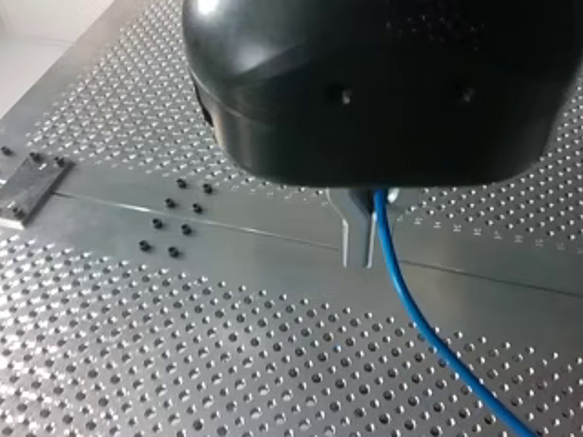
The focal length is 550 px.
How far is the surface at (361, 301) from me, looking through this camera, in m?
0.500

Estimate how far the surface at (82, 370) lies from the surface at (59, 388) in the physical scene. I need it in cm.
2.2

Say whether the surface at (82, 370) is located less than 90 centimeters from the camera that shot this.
Yes

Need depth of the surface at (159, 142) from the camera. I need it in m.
0.657

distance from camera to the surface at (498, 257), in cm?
52.7

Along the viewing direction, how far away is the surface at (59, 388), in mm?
459

